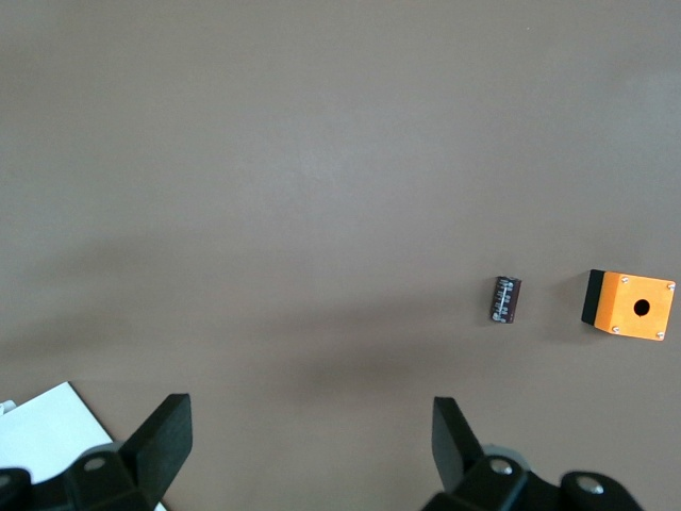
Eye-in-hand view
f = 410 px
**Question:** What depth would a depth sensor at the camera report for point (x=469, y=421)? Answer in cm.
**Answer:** 59.2

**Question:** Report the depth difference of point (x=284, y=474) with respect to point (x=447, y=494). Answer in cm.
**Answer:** 51.3

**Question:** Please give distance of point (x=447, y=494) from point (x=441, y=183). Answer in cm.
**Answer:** 51.1

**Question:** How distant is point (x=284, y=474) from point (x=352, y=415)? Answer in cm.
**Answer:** 13.5

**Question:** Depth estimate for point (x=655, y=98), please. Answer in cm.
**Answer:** 55.1

